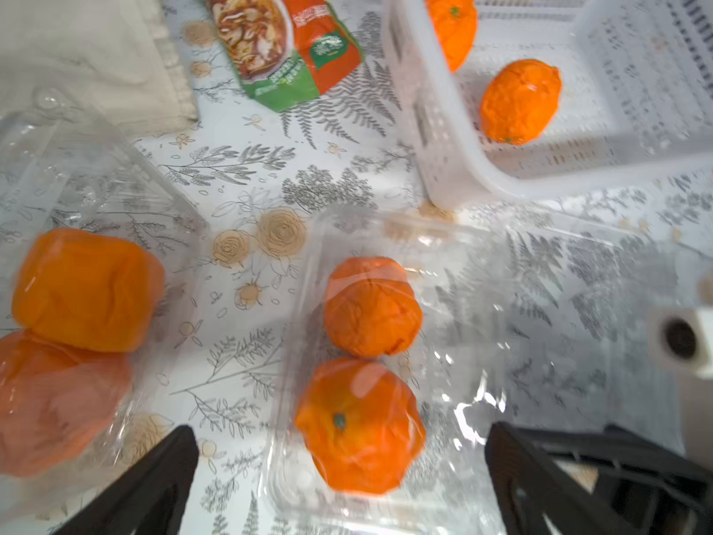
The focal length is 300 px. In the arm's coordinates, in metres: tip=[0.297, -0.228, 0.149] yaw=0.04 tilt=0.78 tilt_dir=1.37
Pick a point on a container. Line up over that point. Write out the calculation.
Container: at (29, 170)
Spot straight below the gripper: (306, 402)
Offset right in the picture ≈ -0.204 m
Offset up in the picture ≈ 0.150 m
Picture right, in the arm's axes = (cos(yaw), sin(yaw)) = (cos(0.04), sin(0.04)) = (0.999, 0.040)
Picture up, in the arm's axes = (-sin(yaw), cos(yaw)) = (-0.040, 0.999)
Move = offset right × picture right + offset up × picture up = -0.204 × (0.999, 0.040) + 0.150 × (-0.040, 0.999) = (-0.210, 0.142) m
Goal = tip + move = (0.297, -0.228) + (-0.210, 0.142) = (0.087, -0.086) m
Length of the move = √((-0.210)² + 0.142²) = 0.254 m
Already lined up (within 0.02 m)? 0.254 ≥ 0.02, so no
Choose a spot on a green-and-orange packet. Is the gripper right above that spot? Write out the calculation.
Green-and-orange packet: at (293, 51)
Spot straight below the gripper: (306, 402)
Offset right in the picture ≈ -0.014 m
Offset up in the picture ≈ 0.287 m
Picture right, in the arm's axes = (cos(yaw), sin(yaw)) = (cos(0.04), sin(0.04)) = (0.999, 0.040)
Picture up, in the arm's axes = (-sin(yaw), cos(yaw)) = (-0.040, 0.999)
Move = offset right × picture right + offset up × picture up = -0.014 × (0.999, 0.040) + 0.287 × (-0.040, 0.999) = (-0.025, 0.286) m
Goal = tip + move = (0.297, -0.228) + (-0.025, 0.286) = (0.272, 0.058) m
Length of the move = √((-0.025)² + 0.286²) = 0.287 m
Lined up (within 0.02 m)? 0.287 ≥ 0.02, so no
